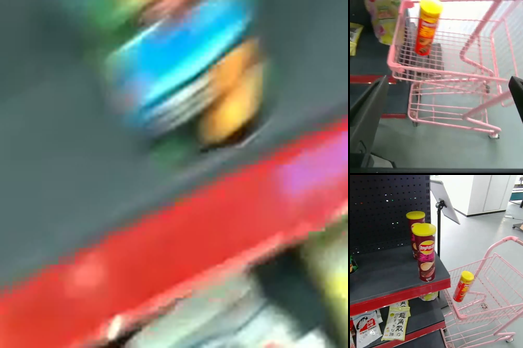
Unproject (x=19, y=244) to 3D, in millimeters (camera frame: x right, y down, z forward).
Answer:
(-71, 33, 314)

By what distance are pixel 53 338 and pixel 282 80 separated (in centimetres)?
16.3

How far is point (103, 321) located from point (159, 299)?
0.027 meters

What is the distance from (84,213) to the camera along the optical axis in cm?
31.4

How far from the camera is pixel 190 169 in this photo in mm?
309

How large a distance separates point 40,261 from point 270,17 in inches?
7.22

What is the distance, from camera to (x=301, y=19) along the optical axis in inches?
14.39

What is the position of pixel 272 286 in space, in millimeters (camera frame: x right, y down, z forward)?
(110, 128, 762)

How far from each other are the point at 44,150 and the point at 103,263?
8.8 centimetres

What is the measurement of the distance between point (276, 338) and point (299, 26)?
15.16 inches

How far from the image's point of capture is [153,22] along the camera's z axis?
26.0 cm

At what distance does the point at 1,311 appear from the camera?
0.296m

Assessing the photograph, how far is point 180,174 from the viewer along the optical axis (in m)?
0.309

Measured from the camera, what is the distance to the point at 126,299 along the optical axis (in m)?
0.303

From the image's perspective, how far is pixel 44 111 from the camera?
0.389 metres

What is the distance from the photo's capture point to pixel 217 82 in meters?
0.282

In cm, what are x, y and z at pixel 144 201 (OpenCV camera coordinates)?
(-1.3, 1.3, 30.6)
